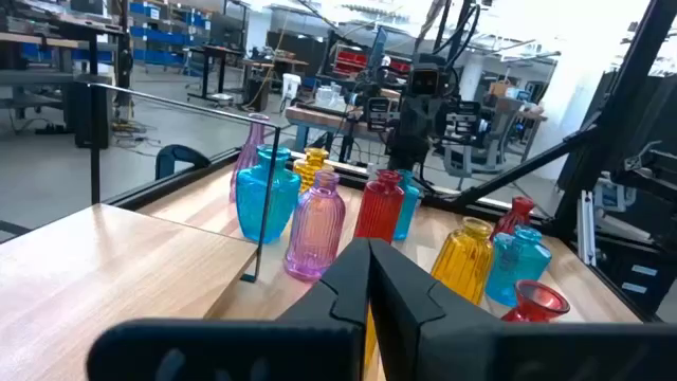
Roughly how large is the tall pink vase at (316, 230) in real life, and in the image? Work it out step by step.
Physical size ≈ 13.1 cm
Endpoints: (306, 281), (328, 172)
Size in the image = √((328 − 306)² + (281 − 172)²) = 111 px
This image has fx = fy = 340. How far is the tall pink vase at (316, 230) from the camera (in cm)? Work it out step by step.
Distance = focal length × physical size / size in the image = 340 × 13.1 / 111 = 40.1 cm
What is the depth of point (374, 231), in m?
0.43
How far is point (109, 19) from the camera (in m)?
3.74
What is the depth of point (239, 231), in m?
0.49
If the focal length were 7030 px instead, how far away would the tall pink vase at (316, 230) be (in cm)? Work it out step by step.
Distance = focal length × physical size / size in the image = 7030 × 13.1 / 111 = 829.7 cm
